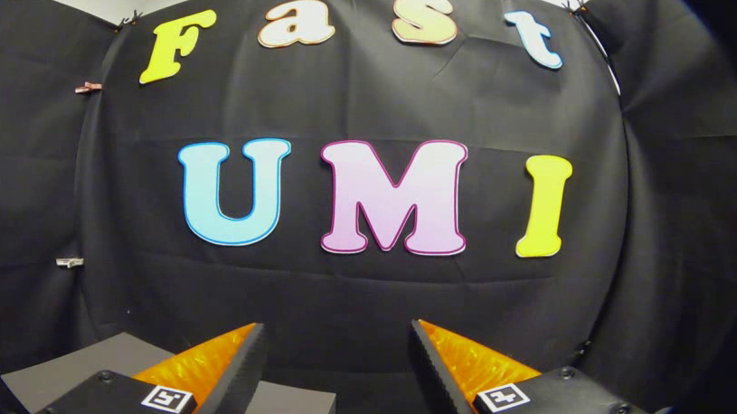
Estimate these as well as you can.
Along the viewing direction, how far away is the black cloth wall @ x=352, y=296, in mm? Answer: 743 millimeters
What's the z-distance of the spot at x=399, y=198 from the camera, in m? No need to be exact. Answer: 0.74 meters
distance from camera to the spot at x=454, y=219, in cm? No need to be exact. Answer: 74 centimeters
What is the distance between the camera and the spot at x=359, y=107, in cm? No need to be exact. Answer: 73 centimeters
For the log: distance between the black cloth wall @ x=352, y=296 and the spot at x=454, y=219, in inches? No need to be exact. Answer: 14 inches
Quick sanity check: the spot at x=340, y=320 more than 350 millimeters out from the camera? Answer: Yes
